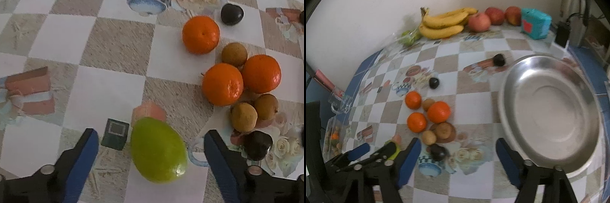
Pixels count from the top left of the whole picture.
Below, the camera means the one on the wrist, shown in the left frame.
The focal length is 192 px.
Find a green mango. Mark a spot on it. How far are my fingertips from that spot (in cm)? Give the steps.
Where the fingertips would meet: at (148, 130), depth ≈ 13.1 cm
Green mango: at (160, 149), depth ≈ 12.8 cm
Ahead = object depth - fingertip depth = 12.8 - 13.1 = -0.3 cm
Right of the fingertips ≈ 0.8 cm
Down from the fingertips ≈ 1.3 cm
Total distance = √(ahead² + right² + down²) = √((-0.3)² + 0.8² + 1.3²) = 1.6 cm
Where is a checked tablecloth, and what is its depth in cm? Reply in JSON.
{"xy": [114, 53], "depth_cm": 18.6}
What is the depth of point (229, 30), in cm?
20.2
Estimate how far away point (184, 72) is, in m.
0.181
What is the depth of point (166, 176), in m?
0.124
